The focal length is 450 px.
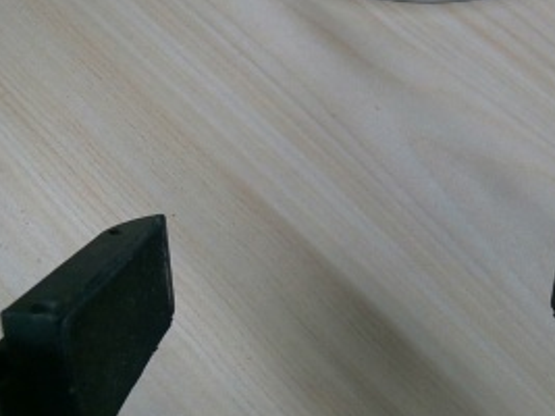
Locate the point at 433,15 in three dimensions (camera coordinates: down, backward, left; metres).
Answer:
(-0.074, -0.167, -0.060)

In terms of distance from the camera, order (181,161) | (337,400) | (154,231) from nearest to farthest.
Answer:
1. (154,231)
2. (337,400)
3. (181,161)

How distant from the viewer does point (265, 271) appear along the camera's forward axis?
0.500 feet

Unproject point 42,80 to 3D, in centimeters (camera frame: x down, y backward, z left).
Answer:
(-4.7, -17.5, 8.6)

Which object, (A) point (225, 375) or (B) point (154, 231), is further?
(A) point (225, 375)

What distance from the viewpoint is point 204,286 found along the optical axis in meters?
0.153

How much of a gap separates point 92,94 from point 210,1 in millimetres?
57

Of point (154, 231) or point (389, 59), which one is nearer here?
point (154, 231)

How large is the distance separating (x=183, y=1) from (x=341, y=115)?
0.250 feet

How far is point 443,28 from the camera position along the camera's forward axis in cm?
16.6

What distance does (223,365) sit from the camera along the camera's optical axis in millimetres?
147

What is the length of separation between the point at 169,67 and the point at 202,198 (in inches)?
2.04

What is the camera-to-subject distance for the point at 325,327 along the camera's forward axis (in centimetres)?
14.7

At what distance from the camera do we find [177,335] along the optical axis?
0.150 metres

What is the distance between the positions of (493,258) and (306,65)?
0.315 ft

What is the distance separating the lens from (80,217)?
0.162 m

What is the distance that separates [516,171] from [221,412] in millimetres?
128

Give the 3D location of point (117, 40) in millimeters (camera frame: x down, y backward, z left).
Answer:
(-63, -176, 59)

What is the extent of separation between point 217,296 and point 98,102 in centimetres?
8.3

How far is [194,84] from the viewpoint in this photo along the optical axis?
16.9 cm

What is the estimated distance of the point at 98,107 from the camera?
0.559 feet

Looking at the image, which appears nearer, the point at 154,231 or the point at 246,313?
the point at 154,231

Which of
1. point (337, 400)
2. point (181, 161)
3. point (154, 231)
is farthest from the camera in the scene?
point (181, 161)
